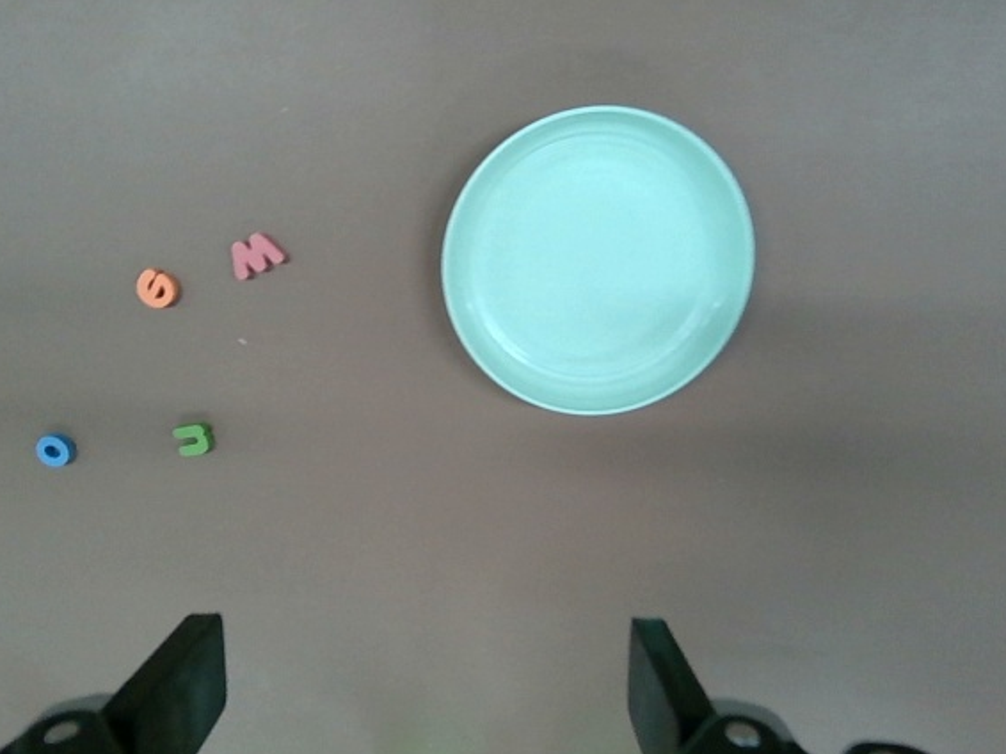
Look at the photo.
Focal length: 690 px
The physical width of the blue plate seen at (599,246) comes out to twenty centimetres.
